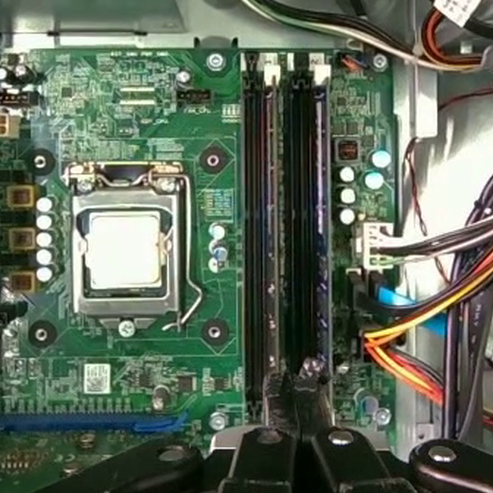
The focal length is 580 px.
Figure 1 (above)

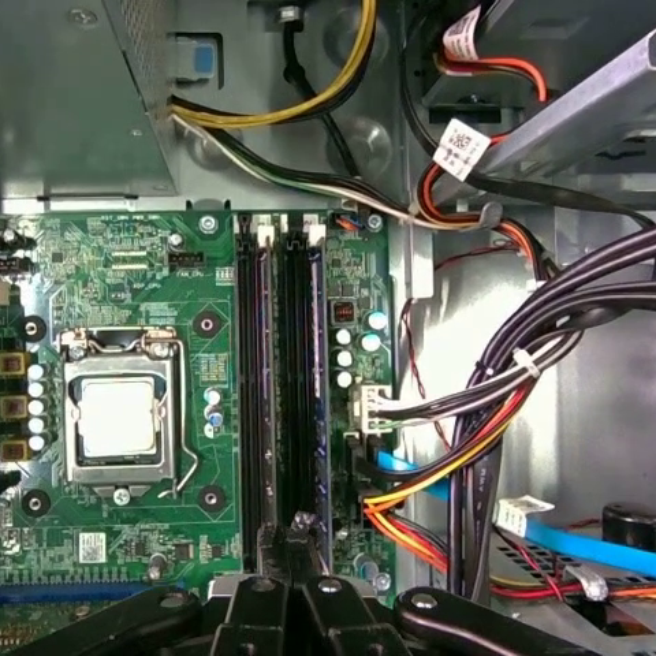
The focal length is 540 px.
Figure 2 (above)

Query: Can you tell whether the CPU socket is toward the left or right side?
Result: left
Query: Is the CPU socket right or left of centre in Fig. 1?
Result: left
